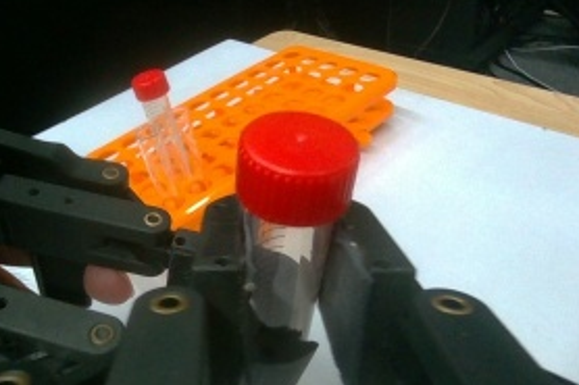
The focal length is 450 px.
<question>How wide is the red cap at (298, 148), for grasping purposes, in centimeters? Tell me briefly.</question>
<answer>My estimate is 1.9 centimetres.</answer>
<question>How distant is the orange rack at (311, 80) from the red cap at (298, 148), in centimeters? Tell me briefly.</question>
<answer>roughly 33.1 centimetres</answer>
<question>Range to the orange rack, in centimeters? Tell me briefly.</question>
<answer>Depth: 38.4 centimetres.</answer>
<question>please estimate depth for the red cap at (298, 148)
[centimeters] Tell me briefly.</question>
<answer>Close to 7.3 centimetres.</answer>
